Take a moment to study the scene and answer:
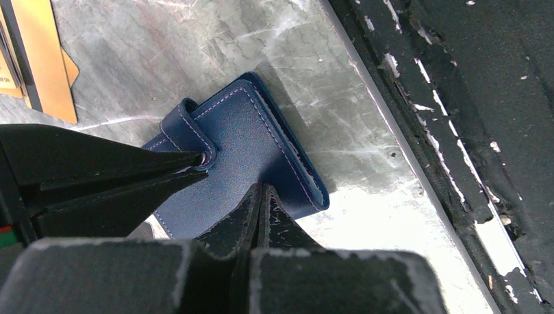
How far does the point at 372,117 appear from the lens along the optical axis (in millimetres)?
129

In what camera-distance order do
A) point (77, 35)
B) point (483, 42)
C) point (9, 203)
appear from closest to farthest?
point (9, 203) → point (483, 42) → point (77, 35)

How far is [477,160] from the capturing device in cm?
11.8

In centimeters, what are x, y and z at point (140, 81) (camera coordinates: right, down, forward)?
(-8.0, -4.4, 17.1)

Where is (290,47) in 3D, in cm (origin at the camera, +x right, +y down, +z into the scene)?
(0.6, -4.8, 13.0)

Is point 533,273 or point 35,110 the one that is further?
point 35,110

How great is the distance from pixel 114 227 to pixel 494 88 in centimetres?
14.5

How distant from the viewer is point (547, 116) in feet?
0.339

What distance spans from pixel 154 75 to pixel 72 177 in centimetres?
8.6

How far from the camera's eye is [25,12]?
0.183 metres

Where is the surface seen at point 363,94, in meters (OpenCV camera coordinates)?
(0.037, -0.027, 0.126)

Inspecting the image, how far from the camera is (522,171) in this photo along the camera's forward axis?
0.114 meters

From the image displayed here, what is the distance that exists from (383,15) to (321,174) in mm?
76

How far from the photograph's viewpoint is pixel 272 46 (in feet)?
0.436

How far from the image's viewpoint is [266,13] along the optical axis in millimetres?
128

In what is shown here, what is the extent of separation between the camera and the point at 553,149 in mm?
107

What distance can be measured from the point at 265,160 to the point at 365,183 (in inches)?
1.95

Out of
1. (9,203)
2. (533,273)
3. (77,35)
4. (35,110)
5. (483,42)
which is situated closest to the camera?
(9,203)

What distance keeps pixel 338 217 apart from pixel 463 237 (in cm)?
5.8

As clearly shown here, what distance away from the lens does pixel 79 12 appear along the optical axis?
0.168 meters

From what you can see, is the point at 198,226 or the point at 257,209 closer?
the point at 257,209

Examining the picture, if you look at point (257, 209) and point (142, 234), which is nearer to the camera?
point (257, 209)

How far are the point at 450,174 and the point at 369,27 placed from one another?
0.070 metres
